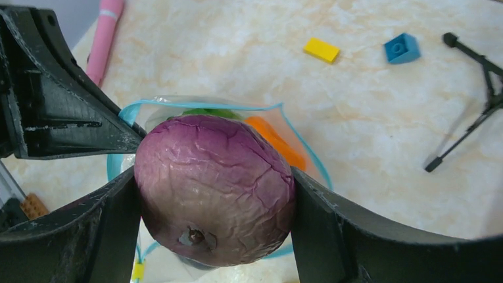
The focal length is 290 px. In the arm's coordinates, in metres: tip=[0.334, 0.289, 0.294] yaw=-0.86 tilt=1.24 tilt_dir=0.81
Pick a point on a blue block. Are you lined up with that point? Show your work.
Blue block: pixel (401, 48)
Where the gripper would land if lowered vertically: (216, 171)
Offset right in the picture ≈ 0.190 m
Offset up in the picture ≈ 0.215 m
Picture right, in the arm's axes = (cos(yaw), sin(yaw)) = (cos(-0.86), sin(-0.86)) = (0.652, -0.758)
Picture up, in the arm's axes = (-sin(yaw), cos(yaw)) = (0.758, 0.652)
Move = offset right × picture right + offset up × picture up = 0.190 × (0.652, -0.758) + 0.215 × (0.758, 0.652) = (0.287, -0.004) m
New position = tip + move = (0.334, 0.289) + (0.287, -0.004) = (0.621, 0.285) m
Distance to move = √(0.287² + (-0.004)²) = 0.287 m
Lined up (within 0.02 m)? 0.287 ≥ 0.02, so no
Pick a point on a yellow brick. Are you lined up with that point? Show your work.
Yellow brick: pixel (317, 48)
Where the gripper would land if lowered vertically: (216, 171)
Offset right in the picture ≈ 0.082 m
Offset up in the picture ≈ 0.245 m
Picture right, in the arm's axes = (cos(yaw), sin(yaw)) = (cos(-0.86), sin(-0.86)) = (0.652, -0.758)
Picture up, in the arm's axes = (-sin(yaw), cos(yaw)) = (0.758, 0.652)
Move = offset right × picture right + offset up × picture up = 0.082 × (0.652, -0.758) + 0.245 × (0.758, 0.652) = (0.239, 0.098) m
New position = tip + move = (0.334, 0.289) + (0.239, 0.098) = (0.573, 0.387) m
Distance to move = √(0.239² + 0.098²) = 0.258 m
Lined up (within 0.02 m)? 0.258 ≥ 0.02, so no
